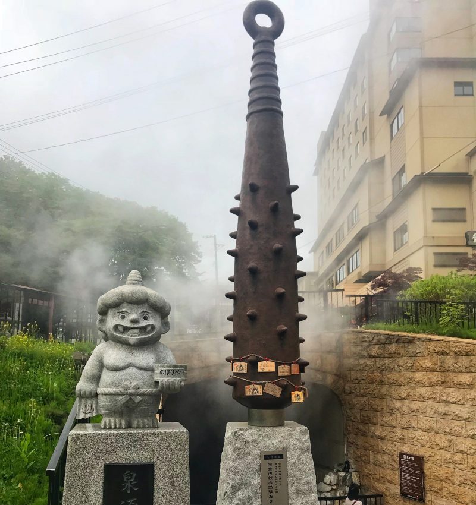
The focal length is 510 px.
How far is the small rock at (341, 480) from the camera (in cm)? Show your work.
Endpoints: (341, 472), (341, 486)
Actual span ≈ 24.3 cm
Apparent span = 486 - 472 = 14 px
Depth = focal length × actual span / apparent span = 510 × 24.3 / 14 = 885.2 cm
